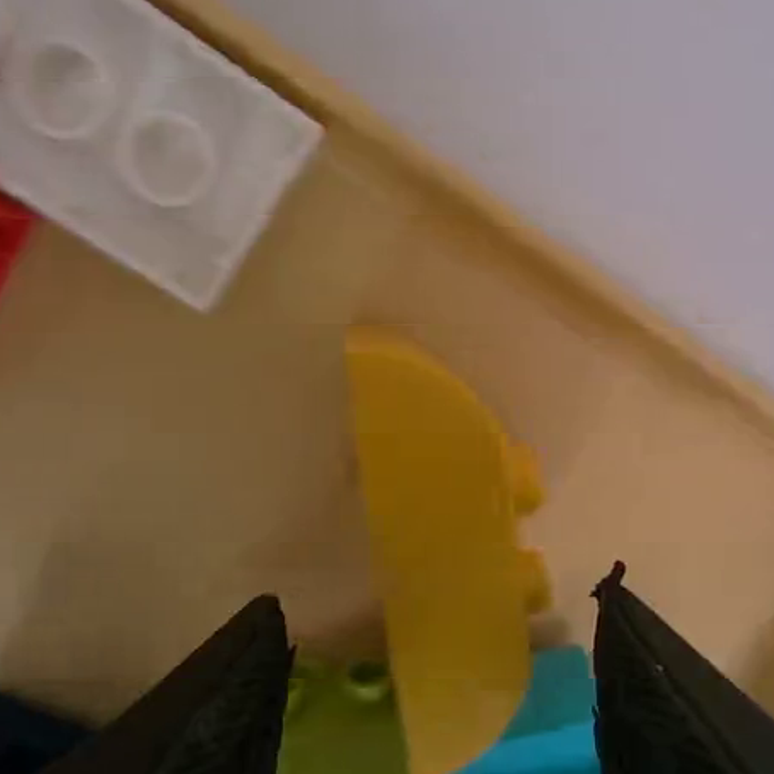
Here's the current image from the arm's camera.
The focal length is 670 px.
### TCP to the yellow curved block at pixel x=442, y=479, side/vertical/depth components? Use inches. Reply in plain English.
Travel 0.0 inches left, 0.9 inches up and 0.2 inches forward.

